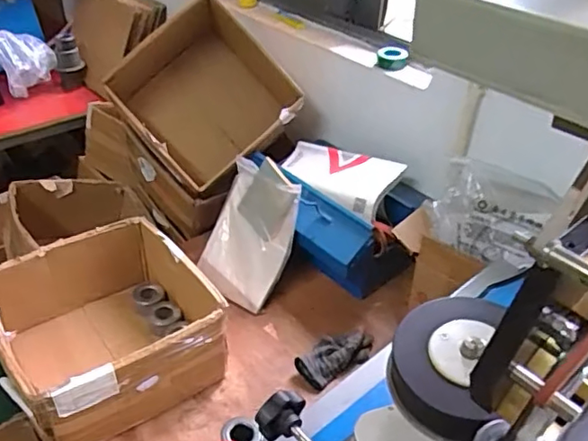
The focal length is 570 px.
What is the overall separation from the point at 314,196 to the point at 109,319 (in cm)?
46.9

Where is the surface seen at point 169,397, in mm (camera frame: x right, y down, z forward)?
(-206, 292, 910)

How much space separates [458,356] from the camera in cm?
50.2

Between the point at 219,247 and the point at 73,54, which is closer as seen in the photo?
the point at 219,247

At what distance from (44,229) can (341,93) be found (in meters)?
0.787

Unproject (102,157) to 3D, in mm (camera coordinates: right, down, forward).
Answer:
(-576, -188, 1681)

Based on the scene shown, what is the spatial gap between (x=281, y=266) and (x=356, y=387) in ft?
1.436

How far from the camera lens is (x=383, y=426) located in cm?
57.3

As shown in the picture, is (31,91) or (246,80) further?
(31,91)

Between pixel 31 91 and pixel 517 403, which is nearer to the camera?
pixel 517 403

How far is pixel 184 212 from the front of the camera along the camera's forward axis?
1.290m

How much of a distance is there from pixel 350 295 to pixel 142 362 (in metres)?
0.471

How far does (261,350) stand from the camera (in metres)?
1.064

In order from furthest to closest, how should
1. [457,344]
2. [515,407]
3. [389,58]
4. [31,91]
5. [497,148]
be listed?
[31,91]
[389,58]
[497,148]
[457,344]
[515,407]

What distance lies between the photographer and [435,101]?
1.174 metres

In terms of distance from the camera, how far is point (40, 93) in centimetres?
181.7

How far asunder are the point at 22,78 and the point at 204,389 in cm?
131.9

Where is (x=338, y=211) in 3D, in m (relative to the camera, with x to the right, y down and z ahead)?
(0.084, -0.015, 1.107)

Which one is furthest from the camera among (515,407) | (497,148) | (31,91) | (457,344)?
(31,91)

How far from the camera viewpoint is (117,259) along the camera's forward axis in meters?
1.102

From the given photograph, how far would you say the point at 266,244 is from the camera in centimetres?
114.0

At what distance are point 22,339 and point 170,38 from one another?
0.709m

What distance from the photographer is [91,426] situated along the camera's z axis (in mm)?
831
